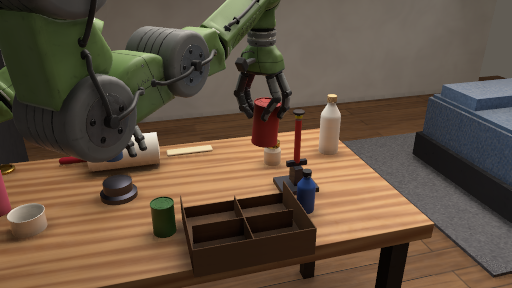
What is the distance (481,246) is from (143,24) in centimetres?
292.7

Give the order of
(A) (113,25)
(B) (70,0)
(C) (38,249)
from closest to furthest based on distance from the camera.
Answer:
(B) (70,0) < (C) (38,249) < (A) (113,25)

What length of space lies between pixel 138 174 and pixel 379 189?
2.600 ft

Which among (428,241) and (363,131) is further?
(363,131)

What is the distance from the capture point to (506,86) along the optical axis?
109.49 inches

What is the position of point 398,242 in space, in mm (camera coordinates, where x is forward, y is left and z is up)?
(1140, -391, -270)

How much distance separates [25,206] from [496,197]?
237.7 cm

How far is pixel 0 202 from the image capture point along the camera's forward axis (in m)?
1.162

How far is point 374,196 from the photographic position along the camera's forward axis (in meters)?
1.275

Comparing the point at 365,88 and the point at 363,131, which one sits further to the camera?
the point at 365,88

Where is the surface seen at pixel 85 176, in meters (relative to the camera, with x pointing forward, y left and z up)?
(1.390, 0.570, -0.109)

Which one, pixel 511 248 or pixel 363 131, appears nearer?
pixel 511 248

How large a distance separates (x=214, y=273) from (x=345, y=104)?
353.0 cm

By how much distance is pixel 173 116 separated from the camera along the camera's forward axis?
3876 mm

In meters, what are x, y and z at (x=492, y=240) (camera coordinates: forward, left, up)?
(2.221, -1.264, -0.516)

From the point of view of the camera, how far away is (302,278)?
6.540 ft

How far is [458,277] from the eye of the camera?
199.9cm

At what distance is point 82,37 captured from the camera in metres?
0.430

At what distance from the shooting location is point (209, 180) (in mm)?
1365

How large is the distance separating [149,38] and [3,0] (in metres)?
0.209

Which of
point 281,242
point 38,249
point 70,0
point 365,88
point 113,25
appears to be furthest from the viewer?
point 365,88

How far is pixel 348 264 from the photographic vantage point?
2.083m

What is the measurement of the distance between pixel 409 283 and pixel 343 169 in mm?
886
